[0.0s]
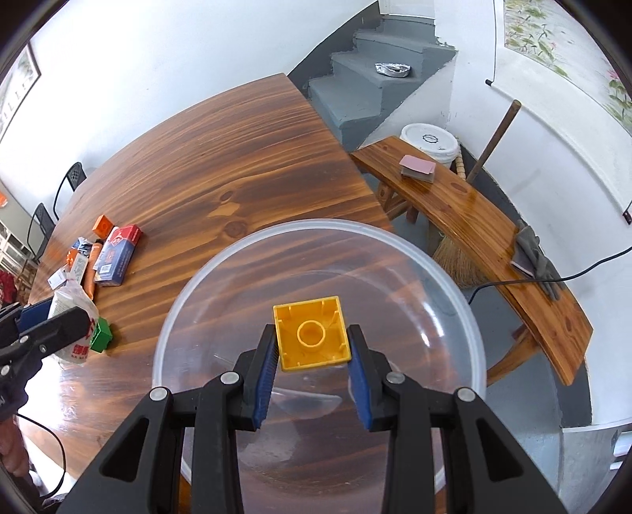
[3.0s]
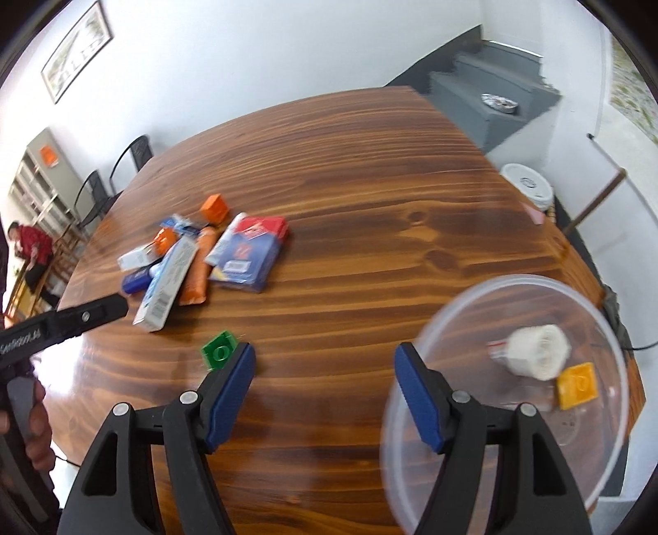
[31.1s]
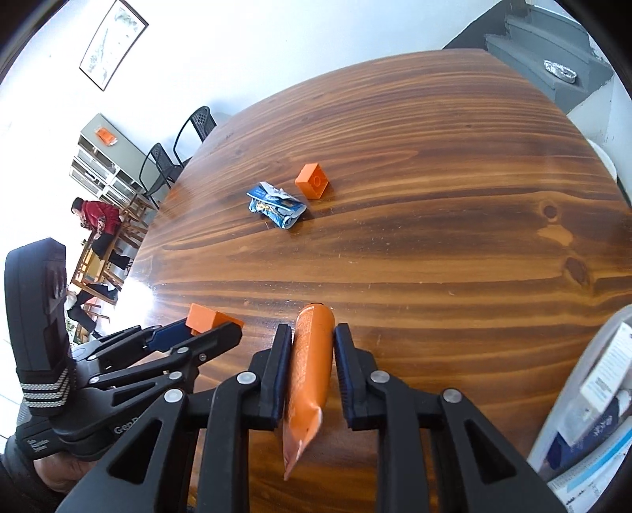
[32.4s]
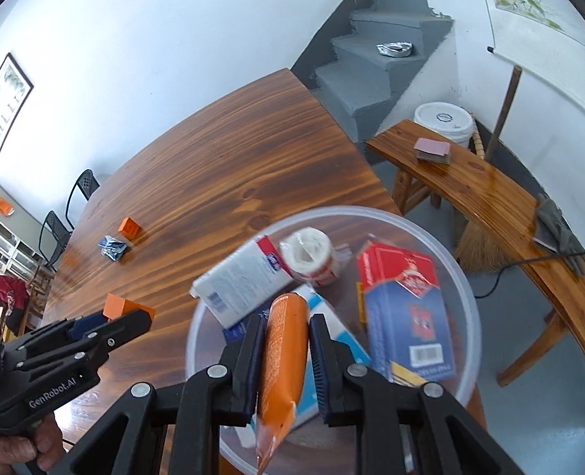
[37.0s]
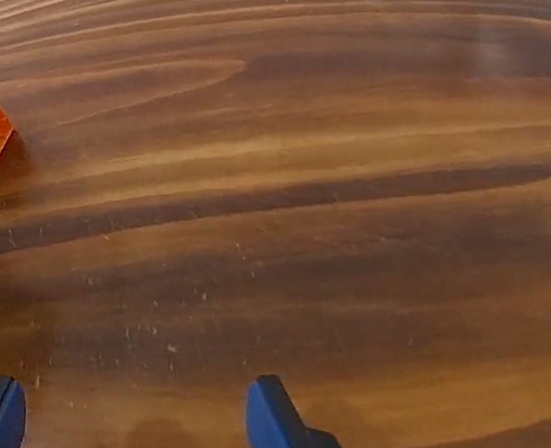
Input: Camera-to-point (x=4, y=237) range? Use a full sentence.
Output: The camera is separated from point (x=4, y=237) by 17.3 cm.
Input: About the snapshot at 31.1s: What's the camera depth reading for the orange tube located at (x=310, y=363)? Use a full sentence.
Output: The distance between the lens and the orange tube located at (x=310, y=363) is 9.6 cm.
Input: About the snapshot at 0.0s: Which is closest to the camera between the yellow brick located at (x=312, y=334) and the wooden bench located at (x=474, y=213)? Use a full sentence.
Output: Weighing the yellow brick located at (x=312, y=334) against the wooden bench located at (x=474, y=213) for camera distance, the nearer is the yellow brick.
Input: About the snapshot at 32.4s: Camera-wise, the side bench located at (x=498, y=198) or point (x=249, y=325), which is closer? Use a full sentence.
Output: For the side bench located at (x=498, y=198) versus point (x=249, y=325), closer to the camera is point (x=249, y=325).
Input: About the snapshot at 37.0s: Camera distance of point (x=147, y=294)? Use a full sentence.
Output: Point (x=147, y=294) lies at roughly 16.2 cm from the camera.
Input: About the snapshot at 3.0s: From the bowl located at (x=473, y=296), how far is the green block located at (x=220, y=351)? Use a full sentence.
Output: The 3D distance between the bowl located at (x=473, y=296) and the green block located at (x=220, y=351) comes to 20.3 cm.
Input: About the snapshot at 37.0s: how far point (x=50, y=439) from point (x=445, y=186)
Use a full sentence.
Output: The estimated distance from point (x=445, y=186) to point (x=50, y=439) is 16.8 cm.
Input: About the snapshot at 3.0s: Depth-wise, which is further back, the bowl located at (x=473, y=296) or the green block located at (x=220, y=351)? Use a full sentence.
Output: From the camera's viewpoint, the farther of the bowl located at (x=473, y=296) and the green block located at (x=220, y=351) is the green block.
